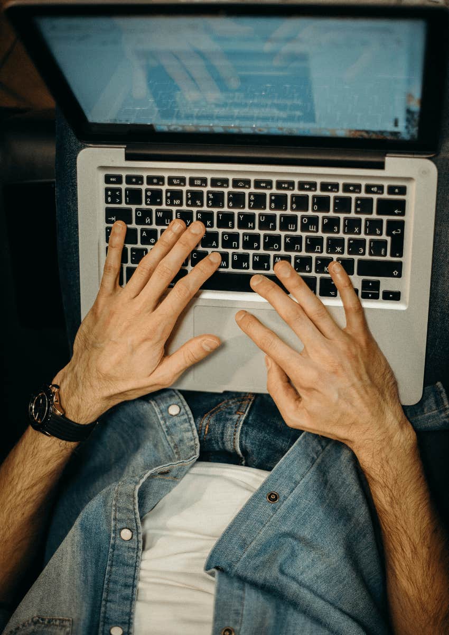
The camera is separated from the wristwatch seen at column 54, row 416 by 61.5 centimetres.
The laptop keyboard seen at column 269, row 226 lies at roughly 57.0 centimetres from the camera.
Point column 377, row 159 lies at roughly 55.1 centimetres from the camera.
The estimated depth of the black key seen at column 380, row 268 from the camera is 56.3 centimetres.
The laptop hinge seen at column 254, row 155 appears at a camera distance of 56.5 centimetres.
